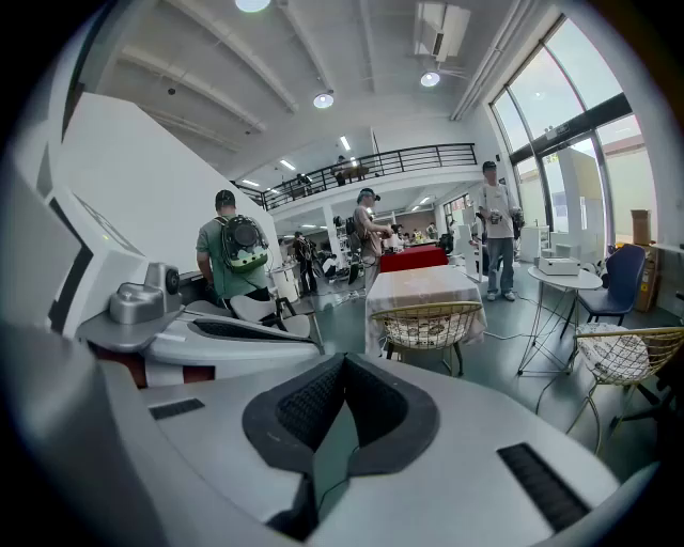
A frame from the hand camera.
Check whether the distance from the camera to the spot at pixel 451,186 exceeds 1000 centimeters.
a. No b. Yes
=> a. No
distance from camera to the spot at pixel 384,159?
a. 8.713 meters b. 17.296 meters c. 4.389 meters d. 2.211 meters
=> c. 4.389 meters
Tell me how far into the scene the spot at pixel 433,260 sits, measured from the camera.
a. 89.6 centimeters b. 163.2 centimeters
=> b. 163.2 centimeters
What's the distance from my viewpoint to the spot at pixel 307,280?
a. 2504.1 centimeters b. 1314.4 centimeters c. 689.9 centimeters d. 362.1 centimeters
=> d. 362.1 centimeters
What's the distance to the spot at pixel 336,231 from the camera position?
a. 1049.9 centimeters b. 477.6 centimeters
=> b. 477.6 centimeters
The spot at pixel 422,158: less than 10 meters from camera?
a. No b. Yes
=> b. Yes
